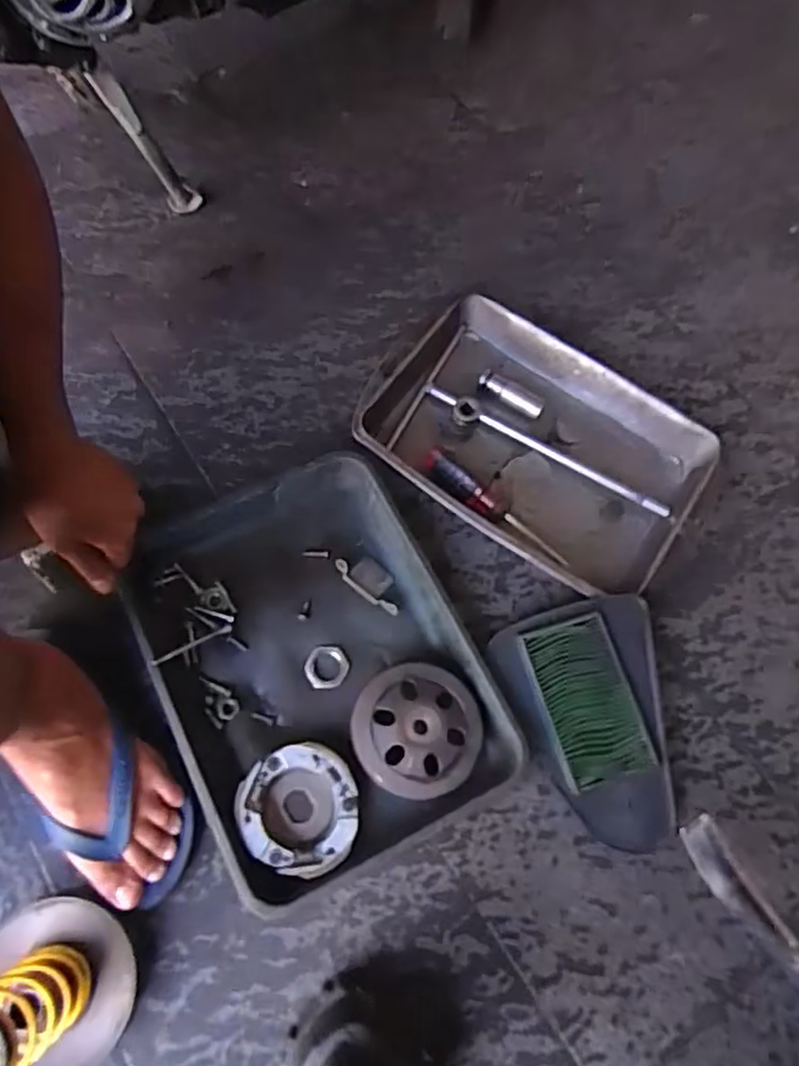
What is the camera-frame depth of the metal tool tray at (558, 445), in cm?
73.7
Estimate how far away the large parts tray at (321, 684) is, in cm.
63.3
